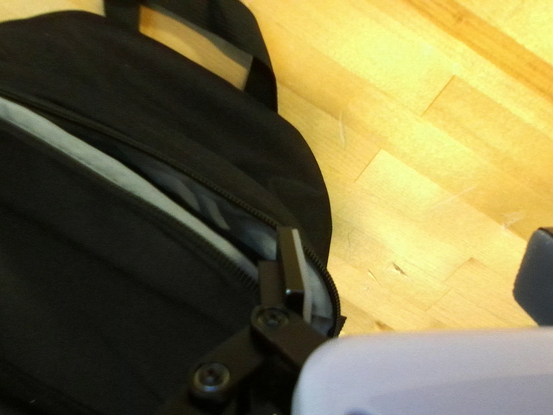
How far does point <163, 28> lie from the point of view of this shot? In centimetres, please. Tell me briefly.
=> Depth: 25.8 centimeters.
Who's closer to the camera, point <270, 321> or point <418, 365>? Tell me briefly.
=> Point <418, 365>, it seems.
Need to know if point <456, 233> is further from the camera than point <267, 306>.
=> Yes
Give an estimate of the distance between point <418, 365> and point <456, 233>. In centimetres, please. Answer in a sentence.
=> It comes to 22.5 centimeters.
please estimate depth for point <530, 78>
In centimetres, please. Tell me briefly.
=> Somewhere near 23.5 centimeters.
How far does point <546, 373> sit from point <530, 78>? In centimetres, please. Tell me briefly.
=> Roughly 21.1 centimeters.
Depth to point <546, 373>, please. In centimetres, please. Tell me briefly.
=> 7.4 centimeters from the camera.
